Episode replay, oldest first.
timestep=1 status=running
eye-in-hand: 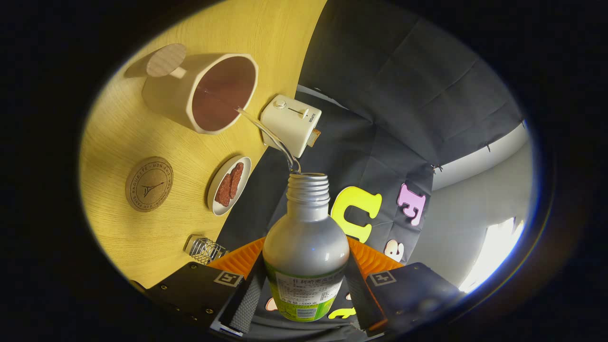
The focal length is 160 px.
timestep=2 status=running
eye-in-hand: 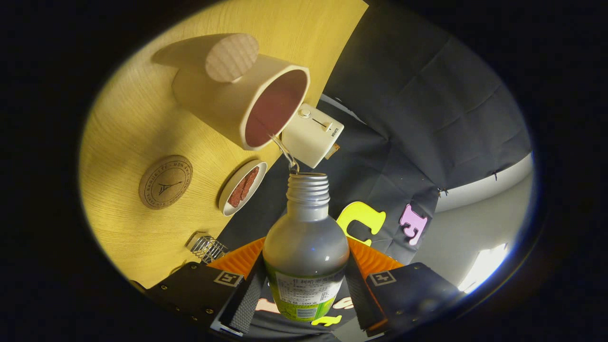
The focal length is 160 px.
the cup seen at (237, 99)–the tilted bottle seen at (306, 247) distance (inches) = 4
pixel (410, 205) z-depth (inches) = 37
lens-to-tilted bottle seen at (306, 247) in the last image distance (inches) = 3
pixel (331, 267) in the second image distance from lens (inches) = 3
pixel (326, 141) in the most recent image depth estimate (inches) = 17
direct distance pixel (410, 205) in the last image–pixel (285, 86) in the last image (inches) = 46
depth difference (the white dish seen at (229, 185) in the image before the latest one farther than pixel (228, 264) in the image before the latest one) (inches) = 12
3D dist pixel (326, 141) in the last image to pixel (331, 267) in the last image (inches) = 16
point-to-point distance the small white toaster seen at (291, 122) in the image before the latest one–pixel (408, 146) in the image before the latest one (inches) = 43
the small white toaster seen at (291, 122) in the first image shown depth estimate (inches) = 16
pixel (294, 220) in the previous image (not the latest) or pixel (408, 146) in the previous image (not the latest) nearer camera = pixel (294, 220) in the previous image (not the latest)
